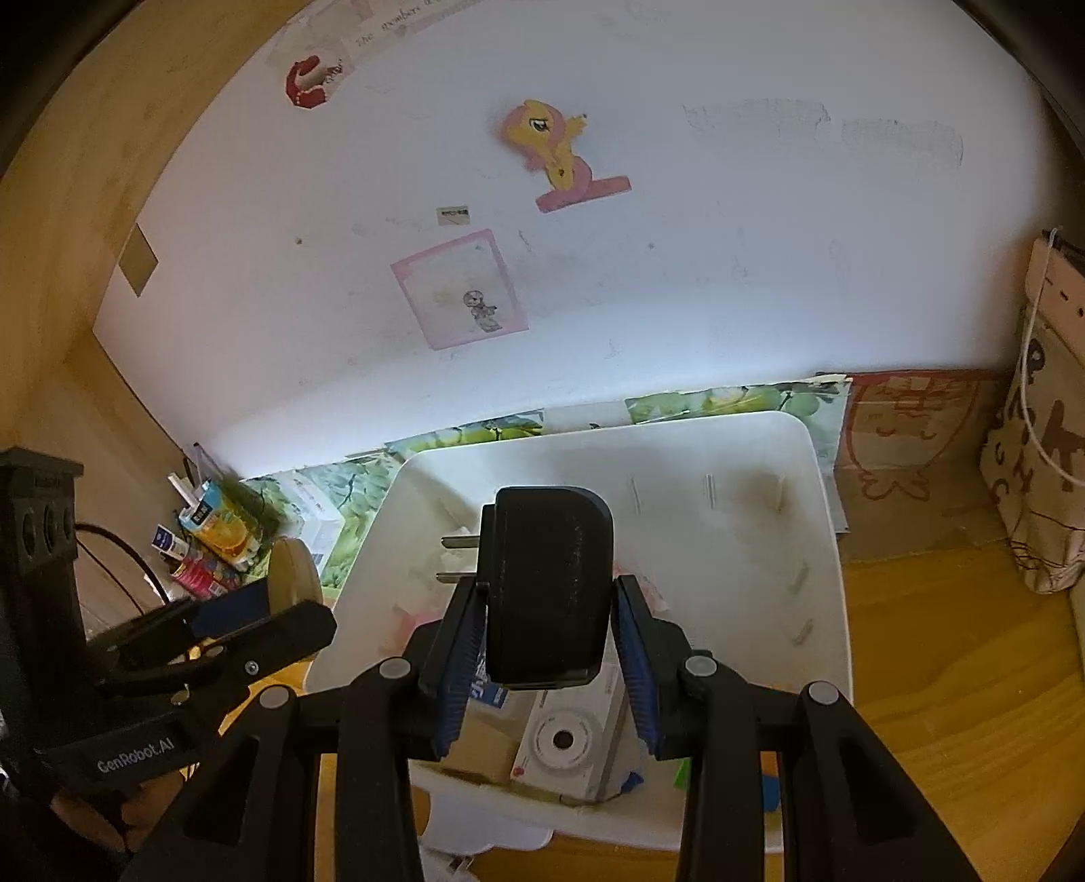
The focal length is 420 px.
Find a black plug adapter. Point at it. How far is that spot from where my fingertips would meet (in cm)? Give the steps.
Where the fingertips would meet: pixel (552, 595), depth: about 12.9 cm
Black plug adapter: pixel (544, 577), depth: about 11.2 cm
Forward = object depth - fingertip depth = 11.2 - 12.9 = -1.7 cm
Right of the fingertips: about -0.2 cm
Down from the fingertips: about -1.0 cm
Total distance = sqrt(forward^2 + right^2 + down^2) = sqrt((-1.7)^2 + (-0.2)^2 + (-1.0)^2) = 2.0 cm
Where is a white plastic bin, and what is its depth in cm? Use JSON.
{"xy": [717, 503], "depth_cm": 30.3}
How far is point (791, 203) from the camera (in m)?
0.18
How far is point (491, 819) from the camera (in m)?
0.20
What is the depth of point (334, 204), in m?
0.21
